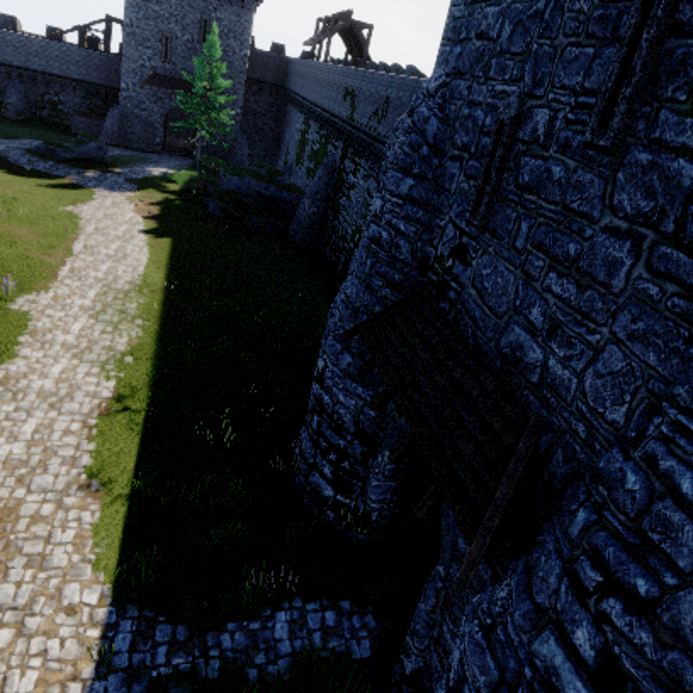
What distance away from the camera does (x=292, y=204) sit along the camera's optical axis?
113 feet

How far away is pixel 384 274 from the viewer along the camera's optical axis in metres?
11.5

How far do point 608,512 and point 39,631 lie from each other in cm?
931

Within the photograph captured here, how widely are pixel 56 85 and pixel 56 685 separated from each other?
170ft

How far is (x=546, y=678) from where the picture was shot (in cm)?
562

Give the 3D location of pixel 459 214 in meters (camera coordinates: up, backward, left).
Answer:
(2.40, -9.50, -2.06)

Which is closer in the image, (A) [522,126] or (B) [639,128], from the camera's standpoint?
(B) [639,128]

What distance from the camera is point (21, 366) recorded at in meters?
15.9

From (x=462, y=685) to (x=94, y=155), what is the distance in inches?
1568

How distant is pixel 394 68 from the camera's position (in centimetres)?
3359

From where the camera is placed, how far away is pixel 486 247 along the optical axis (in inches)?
336

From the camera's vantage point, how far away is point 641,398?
547cm

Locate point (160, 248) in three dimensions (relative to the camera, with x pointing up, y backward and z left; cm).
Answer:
(490, -2684, 896)

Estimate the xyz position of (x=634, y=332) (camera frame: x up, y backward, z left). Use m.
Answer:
(0.18, -5.59, -3.07)

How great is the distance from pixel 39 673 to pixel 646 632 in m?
9.00

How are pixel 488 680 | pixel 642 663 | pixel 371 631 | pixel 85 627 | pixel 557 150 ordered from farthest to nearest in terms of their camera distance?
1. pixel 371 631
2. pixel 85 627
3. pixel 557 150
4. pixel 488 680
5. pixel 642 663

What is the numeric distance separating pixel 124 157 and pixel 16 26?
18.5m

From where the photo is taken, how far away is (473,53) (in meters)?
9.42

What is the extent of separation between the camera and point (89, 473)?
42.5ft

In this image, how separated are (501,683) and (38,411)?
497 inches

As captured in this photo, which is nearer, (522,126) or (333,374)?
(522,126)

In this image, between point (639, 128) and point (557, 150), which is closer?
point (639, 128)

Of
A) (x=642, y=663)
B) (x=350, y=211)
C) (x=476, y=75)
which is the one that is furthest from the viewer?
(x=350, y=211)
